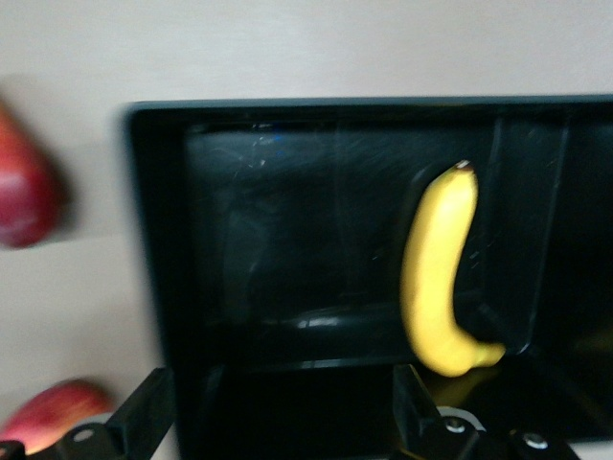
How far are the fingers' ends from the banana at pixel (442, 345)? A rough figure will do.
194 mm
How far are the fingers' ends from the apple at pixel (56, 409)? A rough figure will do.
244 mm
